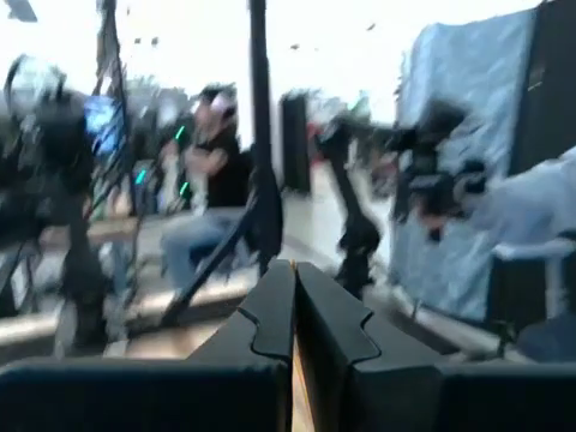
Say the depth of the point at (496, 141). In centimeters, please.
About 213.6 centimeters

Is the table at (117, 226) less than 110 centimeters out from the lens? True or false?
False

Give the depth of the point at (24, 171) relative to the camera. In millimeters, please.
About 416 millimeters

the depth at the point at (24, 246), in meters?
About 0.403 meters

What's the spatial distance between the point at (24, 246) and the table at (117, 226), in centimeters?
About 146.0 centimeters

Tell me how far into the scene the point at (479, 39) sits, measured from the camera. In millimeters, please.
About 2104 millimeters

